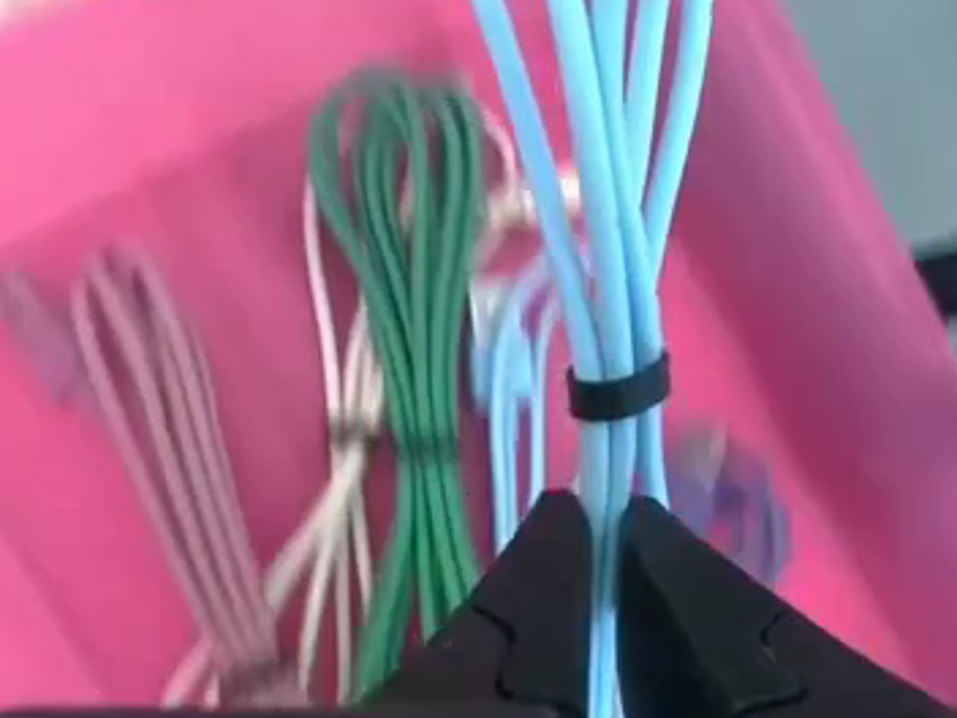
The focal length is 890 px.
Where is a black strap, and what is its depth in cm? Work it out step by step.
Location: (613, 401)
Edge pixels: (568, 399), (669, 380)
Apparent size = √((669 − 568)² + (399 − 380)²) = 103 px
Actual size ≈ 1.3 cm
Depth = focal length × actual size ÷ apparent size = 890 × 1.3 ÷ 103 = 11.2 cm
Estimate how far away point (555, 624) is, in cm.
7.2
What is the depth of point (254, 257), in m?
0.201
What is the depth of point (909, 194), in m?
1.192
